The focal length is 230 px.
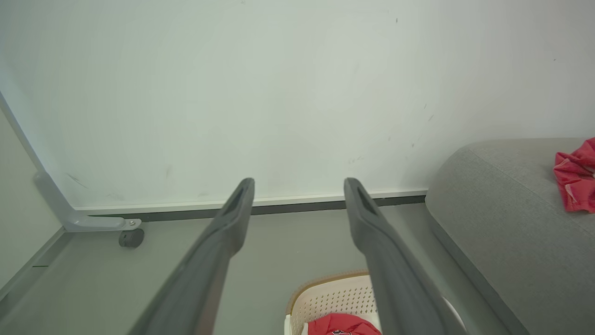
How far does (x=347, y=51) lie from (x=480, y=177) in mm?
435

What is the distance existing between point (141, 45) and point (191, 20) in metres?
0.124

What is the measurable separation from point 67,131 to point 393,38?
33.03 inches

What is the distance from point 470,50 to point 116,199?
1078 millimetres

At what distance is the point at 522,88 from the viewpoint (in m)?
0.641

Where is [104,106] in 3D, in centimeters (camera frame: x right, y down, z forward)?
(-47.0, -17.1, 51.1)

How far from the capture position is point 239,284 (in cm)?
56.4

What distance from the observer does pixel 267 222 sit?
73.5cm

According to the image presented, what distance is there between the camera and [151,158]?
23.60 inches

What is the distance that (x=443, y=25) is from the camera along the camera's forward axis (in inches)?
20.63

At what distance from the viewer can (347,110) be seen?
610 millimetres

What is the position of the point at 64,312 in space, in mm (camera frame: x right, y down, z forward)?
(-540, 309, 464)

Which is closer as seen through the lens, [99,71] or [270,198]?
[99,71]

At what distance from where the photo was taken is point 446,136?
699 millimetres

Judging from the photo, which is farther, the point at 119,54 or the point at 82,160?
the point at 82,160

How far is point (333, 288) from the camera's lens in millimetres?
454

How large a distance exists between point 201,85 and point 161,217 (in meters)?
0.444

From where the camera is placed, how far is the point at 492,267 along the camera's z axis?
472mm

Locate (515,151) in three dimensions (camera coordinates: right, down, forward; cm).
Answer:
(51.3, -6.2, 51.2)

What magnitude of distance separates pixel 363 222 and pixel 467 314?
25.84 inches

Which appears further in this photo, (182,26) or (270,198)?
(270,198)
